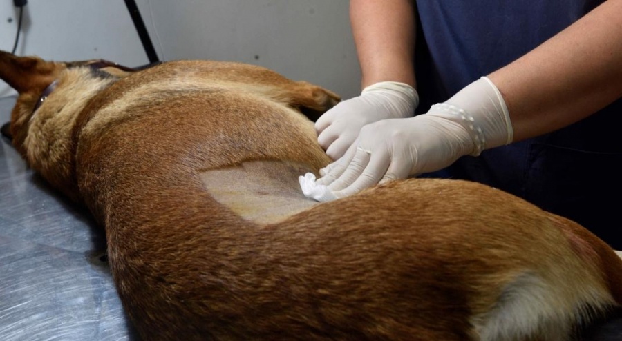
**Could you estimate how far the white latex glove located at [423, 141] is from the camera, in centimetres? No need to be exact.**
90 cm.

